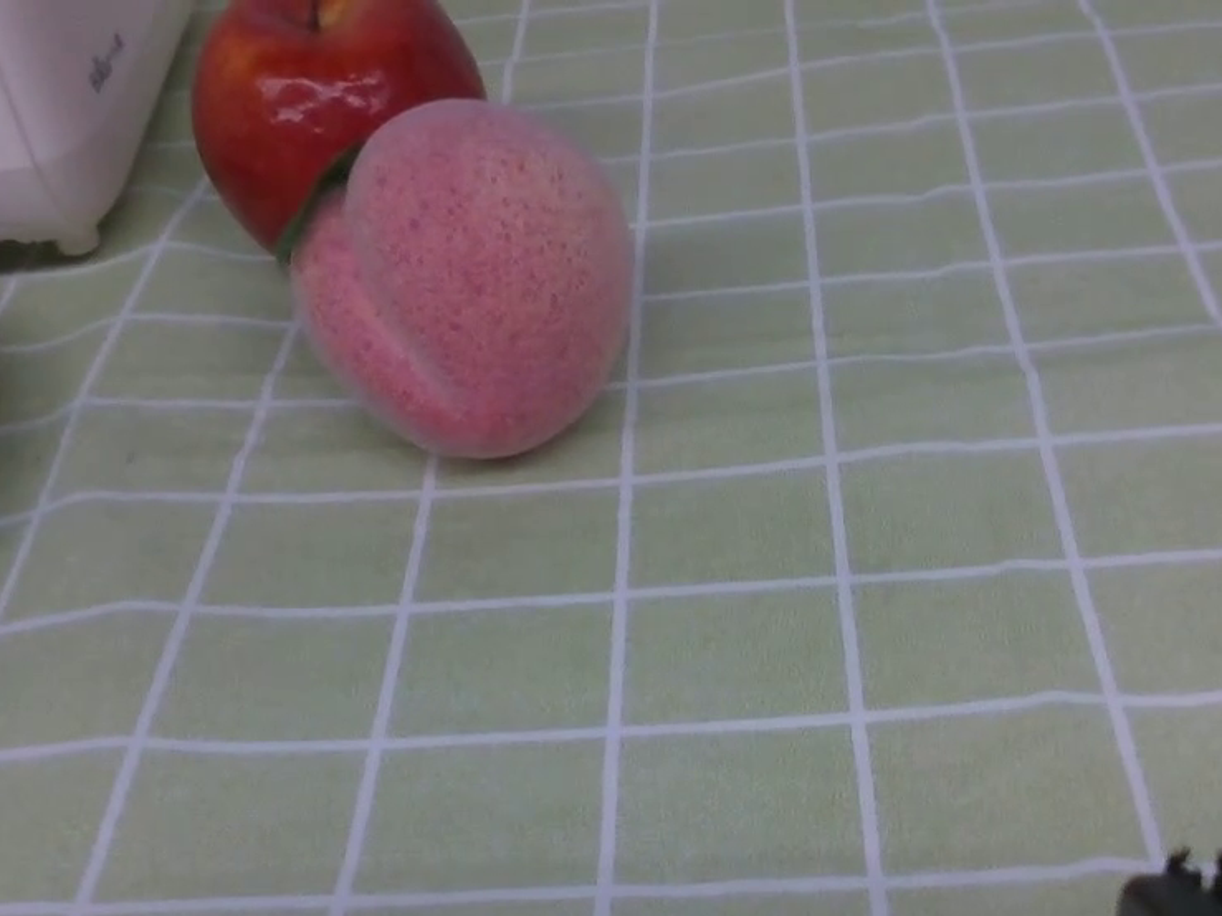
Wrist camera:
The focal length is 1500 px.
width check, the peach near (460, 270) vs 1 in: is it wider yes
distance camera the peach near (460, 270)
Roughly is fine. roughly 0.33 m
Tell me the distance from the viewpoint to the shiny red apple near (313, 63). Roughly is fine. roughly 0.39 m
